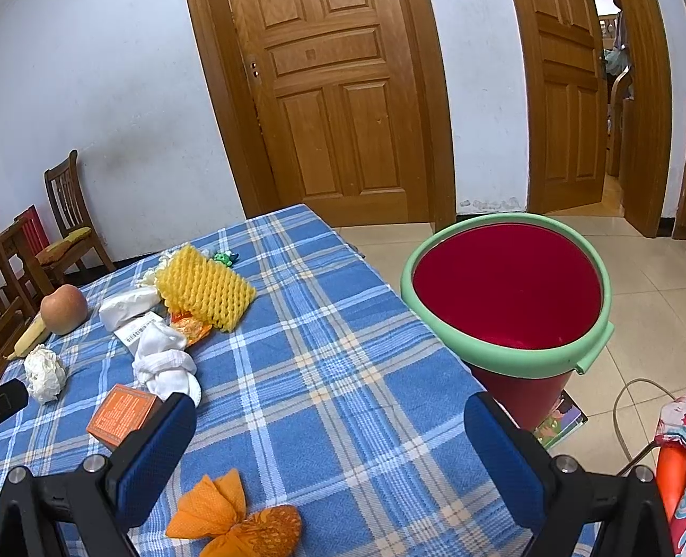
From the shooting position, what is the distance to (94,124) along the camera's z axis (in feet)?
4.079

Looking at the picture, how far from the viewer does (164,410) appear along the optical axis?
0.274 ft

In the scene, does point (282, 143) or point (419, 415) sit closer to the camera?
point (419, 415)

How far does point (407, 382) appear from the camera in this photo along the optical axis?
0.683 ft

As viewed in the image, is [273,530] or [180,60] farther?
[180,60]

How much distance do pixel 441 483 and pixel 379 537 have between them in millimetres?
44

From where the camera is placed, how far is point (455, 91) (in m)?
1.095

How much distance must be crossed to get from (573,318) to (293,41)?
5.124ft

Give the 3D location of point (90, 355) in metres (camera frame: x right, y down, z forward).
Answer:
(-0.290, 0.083, 0.284)

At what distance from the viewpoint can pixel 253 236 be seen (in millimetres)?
466

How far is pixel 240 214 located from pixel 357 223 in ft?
2.003

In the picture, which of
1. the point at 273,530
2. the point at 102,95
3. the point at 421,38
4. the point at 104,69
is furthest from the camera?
the point at 102,95

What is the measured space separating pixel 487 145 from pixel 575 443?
3.768ft

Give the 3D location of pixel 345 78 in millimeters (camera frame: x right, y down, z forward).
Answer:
(21, -937, 1316)

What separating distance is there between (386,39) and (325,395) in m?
1.526

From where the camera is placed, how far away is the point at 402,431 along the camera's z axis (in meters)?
0.176

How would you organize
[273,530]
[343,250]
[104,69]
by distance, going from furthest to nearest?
[104,69]
[343,250]
[273,530]

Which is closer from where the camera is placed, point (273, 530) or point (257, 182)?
point (273, 530)

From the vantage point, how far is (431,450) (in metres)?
0.162

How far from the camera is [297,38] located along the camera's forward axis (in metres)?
1.221

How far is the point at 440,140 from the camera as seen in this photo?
1.217m

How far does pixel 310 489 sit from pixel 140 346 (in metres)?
0.168

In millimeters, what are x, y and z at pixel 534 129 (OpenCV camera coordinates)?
(819, -650, 1117)
